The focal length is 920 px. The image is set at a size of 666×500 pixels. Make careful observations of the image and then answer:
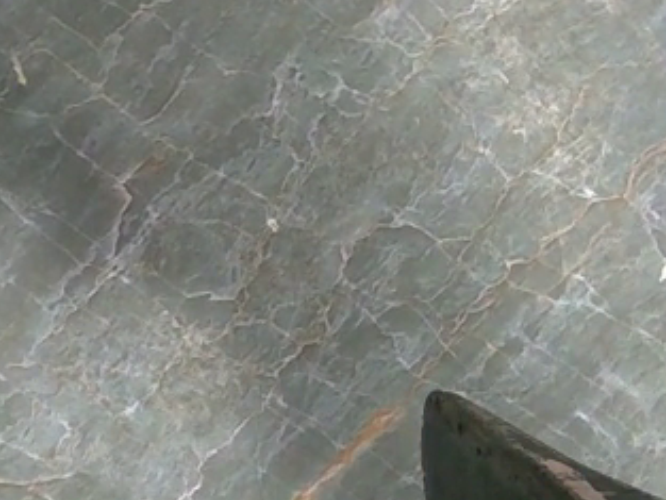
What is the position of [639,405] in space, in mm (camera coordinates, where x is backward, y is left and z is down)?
(-273, -83, 44)

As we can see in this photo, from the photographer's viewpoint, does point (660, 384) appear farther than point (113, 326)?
Yes

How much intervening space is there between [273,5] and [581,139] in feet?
0.28

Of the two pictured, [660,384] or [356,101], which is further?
[660,384]

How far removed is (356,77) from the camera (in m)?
0.23

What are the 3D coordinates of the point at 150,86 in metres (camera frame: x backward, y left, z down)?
(-0.216, 0.044, -0.039)

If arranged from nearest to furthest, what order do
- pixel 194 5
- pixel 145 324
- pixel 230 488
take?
pixel 194 5, pixel 145 324, pixel 230 488

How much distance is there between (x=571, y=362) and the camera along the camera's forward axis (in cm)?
26.4

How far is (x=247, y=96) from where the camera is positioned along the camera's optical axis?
0.729 feet

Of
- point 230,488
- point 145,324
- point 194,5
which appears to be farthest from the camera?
point 230,488

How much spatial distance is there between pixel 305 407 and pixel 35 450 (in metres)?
0.07

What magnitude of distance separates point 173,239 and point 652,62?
12.4 cm

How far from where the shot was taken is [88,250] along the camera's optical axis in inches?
8.82

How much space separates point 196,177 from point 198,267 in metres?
0.02

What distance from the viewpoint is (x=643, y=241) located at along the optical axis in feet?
0.84

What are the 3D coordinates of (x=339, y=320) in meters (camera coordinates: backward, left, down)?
(-0.245, -0.001, 0.019)

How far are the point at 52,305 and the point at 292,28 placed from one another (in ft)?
0.29

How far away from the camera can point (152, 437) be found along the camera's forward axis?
0.24 meters

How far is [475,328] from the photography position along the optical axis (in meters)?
0.26

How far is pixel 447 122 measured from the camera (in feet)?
0.77

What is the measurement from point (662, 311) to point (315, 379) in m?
0.10

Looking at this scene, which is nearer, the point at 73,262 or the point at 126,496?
the point at 73,262

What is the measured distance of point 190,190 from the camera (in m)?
0.23
